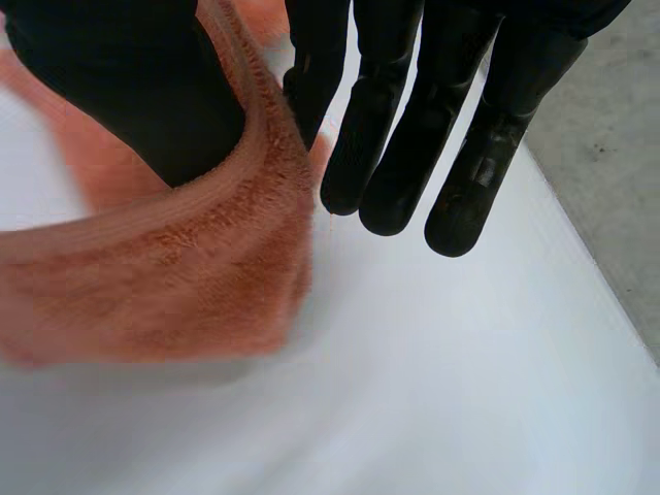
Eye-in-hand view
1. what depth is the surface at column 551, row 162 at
591 millimetres
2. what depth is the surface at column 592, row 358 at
464 millimetres
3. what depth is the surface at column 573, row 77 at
546 millimetres
